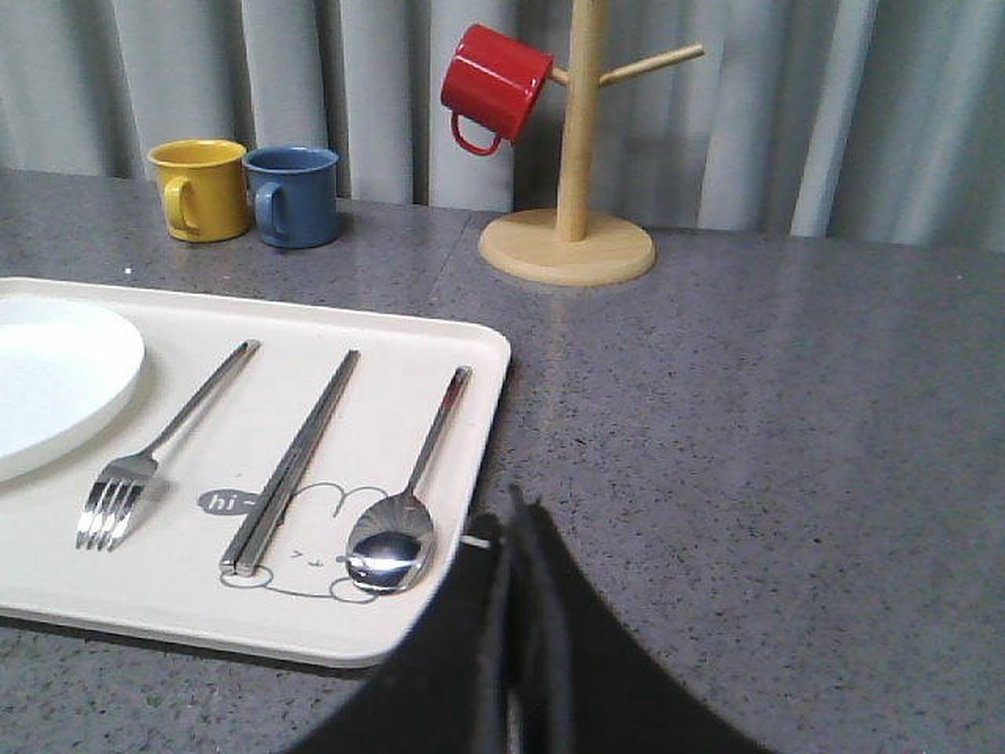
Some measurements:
Q: Need to know the nearer one: the fork handle at (248, 346) or the slim silver utensil at (242, 556).
A: the slim silver utensil
Q: Quick check: width of the red mug, in cm?
A: 6.9 cm
Q: Which one is closer up, the tray at (159, 588) or the red mug?
A: the tray
